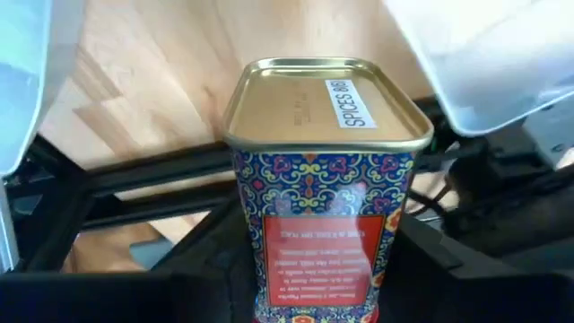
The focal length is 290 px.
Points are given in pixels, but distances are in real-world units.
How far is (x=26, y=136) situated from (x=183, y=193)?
15.5cm

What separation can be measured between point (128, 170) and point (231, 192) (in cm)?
9.5

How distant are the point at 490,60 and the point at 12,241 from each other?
37.5 cm

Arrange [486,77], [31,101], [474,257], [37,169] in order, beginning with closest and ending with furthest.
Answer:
[474,257]
[31,101]
[486,77]
[37,169]

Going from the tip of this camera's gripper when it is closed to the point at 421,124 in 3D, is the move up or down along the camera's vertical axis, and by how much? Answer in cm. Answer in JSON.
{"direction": "up", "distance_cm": 2.7}

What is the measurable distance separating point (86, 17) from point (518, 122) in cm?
28.6

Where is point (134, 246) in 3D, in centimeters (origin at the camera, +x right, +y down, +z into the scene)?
(-21.5, 11.9, 40.4)

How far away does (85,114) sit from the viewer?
230 millimetres

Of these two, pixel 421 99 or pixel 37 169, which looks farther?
pixel 37 169

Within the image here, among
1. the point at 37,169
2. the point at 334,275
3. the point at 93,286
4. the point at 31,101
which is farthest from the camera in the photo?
the point at 37,169

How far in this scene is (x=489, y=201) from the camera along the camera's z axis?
189 mm

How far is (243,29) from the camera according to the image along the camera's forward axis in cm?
18.4

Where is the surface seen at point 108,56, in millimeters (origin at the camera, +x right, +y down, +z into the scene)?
(-121, -71, 194)

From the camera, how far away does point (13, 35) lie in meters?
0.18

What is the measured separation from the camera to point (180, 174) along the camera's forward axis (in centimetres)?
25.8

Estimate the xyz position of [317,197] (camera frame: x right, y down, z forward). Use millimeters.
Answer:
(7, 9, 70)

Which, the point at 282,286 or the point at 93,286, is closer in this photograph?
the point at 93,286

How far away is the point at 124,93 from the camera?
0.22 m

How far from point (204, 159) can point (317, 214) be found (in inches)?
7.78

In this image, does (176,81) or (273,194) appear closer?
(273,194)

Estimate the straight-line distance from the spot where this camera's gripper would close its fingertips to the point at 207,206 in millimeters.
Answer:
209

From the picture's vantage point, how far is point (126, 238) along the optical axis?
0.39 meters

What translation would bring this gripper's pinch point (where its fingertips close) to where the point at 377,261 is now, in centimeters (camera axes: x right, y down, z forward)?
(1.4, 0.9, -2.9)

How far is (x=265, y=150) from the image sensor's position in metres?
0.06

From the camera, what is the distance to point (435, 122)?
0.732ft

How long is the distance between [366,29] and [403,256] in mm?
156

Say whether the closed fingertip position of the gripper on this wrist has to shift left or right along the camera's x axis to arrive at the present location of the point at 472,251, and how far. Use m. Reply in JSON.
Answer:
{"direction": "right", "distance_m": 0.031}
